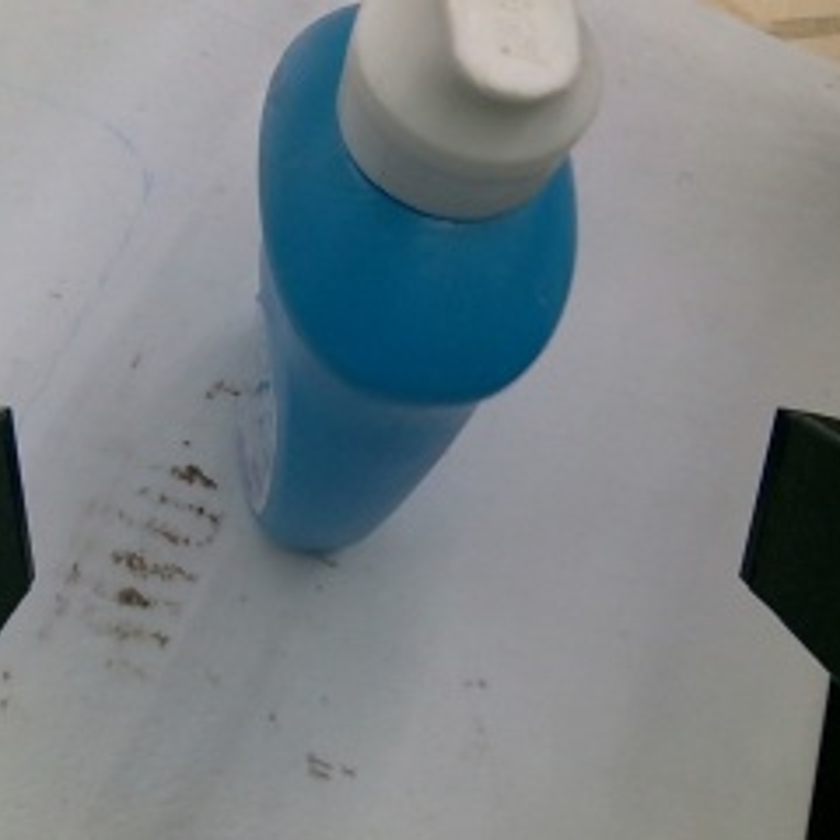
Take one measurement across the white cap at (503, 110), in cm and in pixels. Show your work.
Actual span ≈ 3.1 cm
Edge pixels: (341, 110), (593, 110)
Span in the image = 593 − 341 = 252 px
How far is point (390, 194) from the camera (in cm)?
10.3
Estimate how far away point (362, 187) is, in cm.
10.4
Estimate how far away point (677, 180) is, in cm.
33.3
